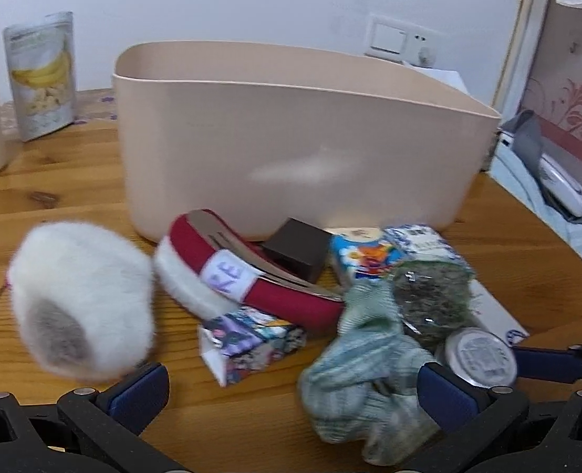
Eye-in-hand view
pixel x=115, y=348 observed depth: 6.1 inches
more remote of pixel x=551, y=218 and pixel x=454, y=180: pixel x=551, y=218
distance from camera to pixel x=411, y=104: 9.1 inches
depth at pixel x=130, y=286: 6.9 inches
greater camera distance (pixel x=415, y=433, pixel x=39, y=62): pixel x=39, y=62
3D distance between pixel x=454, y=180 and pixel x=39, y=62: 18.9 inches
